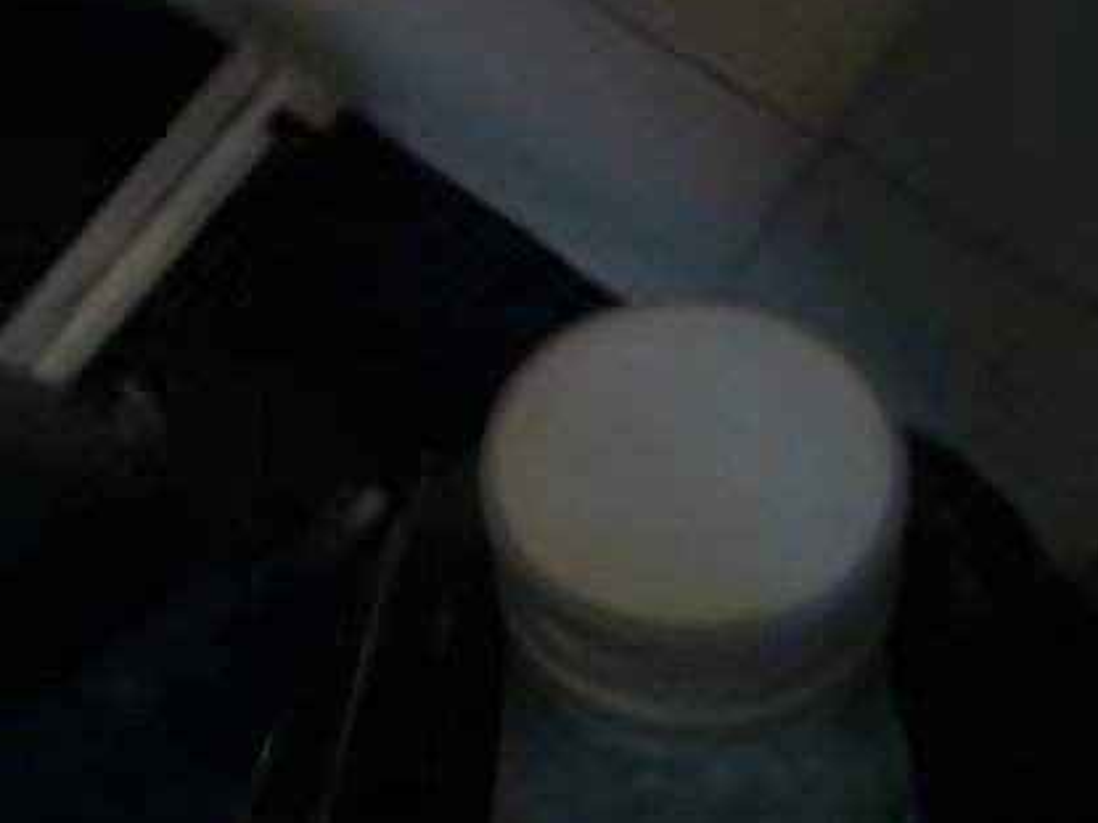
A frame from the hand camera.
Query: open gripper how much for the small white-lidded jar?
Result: ~1.1 inches.
